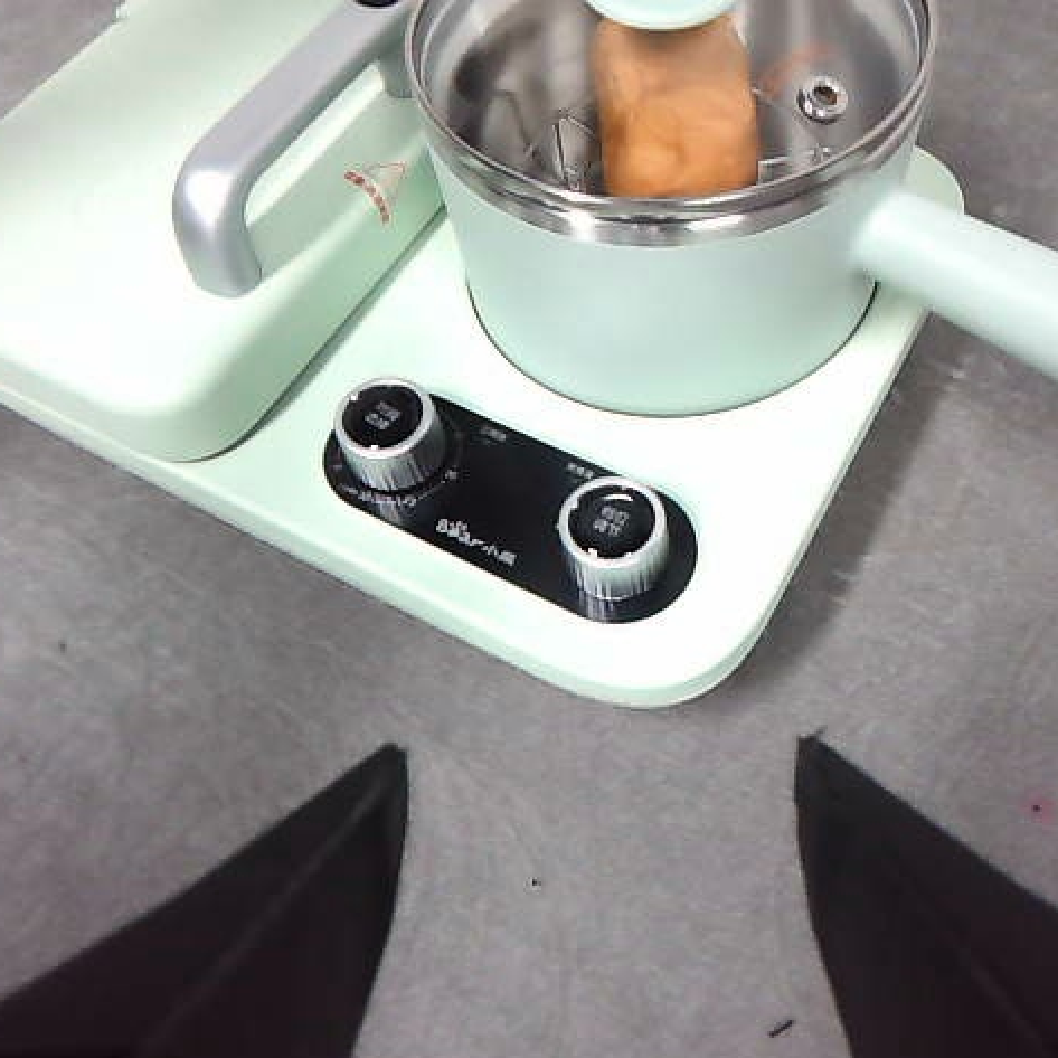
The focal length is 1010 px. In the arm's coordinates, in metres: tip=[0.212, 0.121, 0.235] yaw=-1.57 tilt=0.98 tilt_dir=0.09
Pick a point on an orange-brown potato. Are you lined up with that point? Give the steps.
Orange-brown potato: at (674, 88)
Going straight down, the gripper lands at: (688, 1043)
Gap right in the image ≈ 0.014 m
Gap up in the image ≈ 0.235 m
Image right, in the arm's axes = (cos(yaw), sin(yaw)) = (cos(-1.57), sin(-1.57)) = (0.001, -1.000)
Image up, in the arm's axes = (-sin(yaw), cos(yaw)) = (1.000, 0.001)
Move = gap right × image right + gap up × image up = 0.014 × (0.001, -1.000) + 0.235 × (1.000, 0.001) = (0.235, -0.014) m
New position = tip + move = (0.212, 0.121) + (0.235, -0.014) = (0.447, 0.107) m
Distance to move = √(0.235² + (-0.014)²) = 0.235 m
Lined up (within 0.02 m)? 0.235 ≥ 0.02, so no
